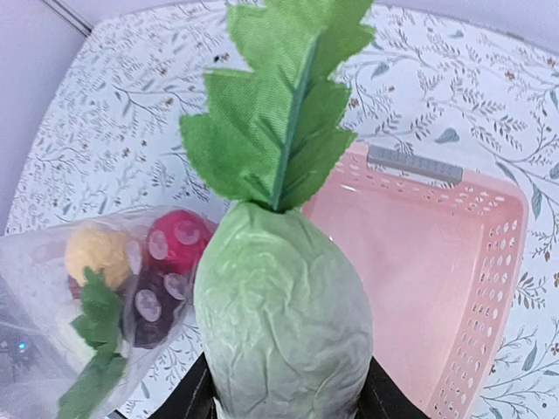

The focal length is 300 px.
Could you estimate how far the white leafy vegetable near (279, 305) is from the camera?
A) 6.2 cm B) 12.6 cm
A)
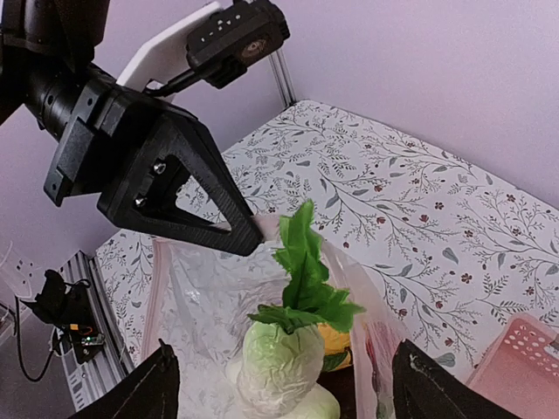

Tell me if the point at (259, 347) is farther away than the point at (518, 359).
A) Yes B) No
B)
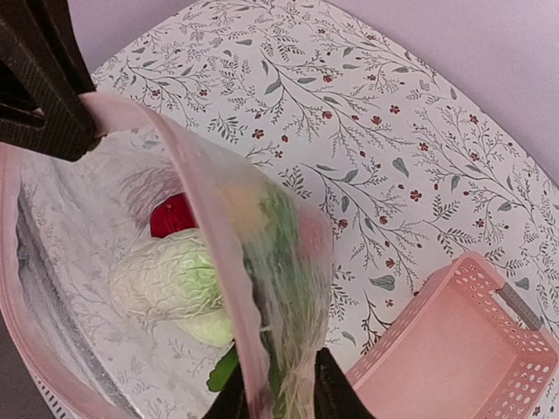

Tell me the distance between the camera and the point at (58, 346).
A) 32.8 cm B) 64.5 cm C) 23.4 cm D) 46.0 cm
A)
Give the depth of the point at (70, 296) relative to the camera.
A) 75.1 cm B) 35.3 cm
B)
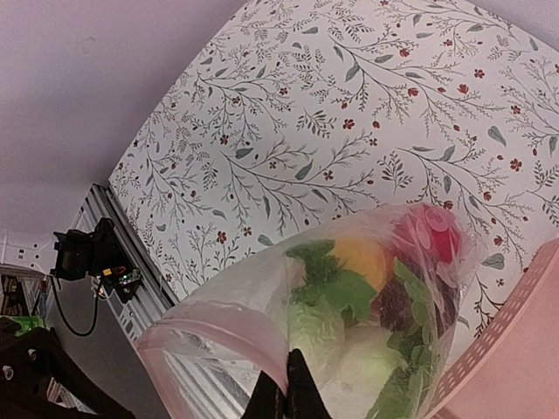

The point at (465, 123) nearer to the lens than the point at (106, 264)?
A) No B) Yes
B)
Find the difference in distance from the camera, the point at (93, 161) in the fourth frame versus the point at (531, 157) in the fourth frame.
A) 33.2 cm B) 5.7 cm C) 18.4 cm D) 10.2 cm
A)
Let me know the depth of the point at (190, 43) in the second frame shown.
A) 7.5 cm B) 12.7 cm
B)
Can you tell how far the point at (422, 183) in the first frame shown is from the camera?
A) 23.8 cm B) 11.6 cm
A)
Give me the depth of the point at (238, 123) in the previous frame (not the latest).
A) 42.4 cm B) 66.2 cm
A)
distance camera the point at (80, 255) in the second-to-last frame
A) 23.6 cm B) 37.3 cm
B)
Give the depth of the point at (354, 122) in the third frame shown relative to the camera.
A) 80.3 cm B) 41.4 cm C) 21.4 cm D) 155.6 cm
B)
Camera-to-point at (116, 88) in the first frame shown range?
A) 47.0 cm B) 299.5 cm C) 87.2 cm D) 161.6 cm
A)
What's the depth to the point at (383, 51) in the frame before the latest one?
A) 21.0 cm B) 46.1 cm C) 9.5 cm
B)
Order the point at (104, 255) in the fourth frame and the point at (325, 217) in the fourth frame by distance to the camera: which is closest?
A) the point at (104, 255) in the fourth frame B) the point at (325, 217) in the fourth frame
B)
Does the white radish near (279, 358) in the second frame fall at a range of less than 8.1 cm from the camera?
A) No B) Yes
A)
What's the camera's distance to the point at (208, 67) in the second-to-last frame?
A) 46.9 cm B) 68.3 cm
A)
